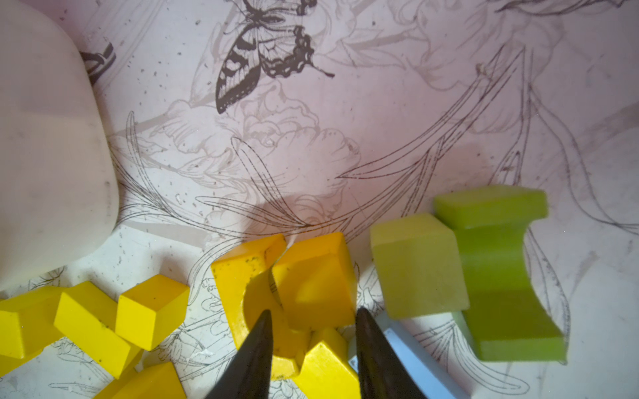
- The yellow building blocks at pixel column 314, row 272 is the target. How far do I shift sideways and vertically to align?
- Left by 0 millimetres / up by 20 millimetres.
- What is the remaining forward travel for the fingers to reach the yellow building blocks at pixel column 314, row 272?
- Roughly 7 millimetres.
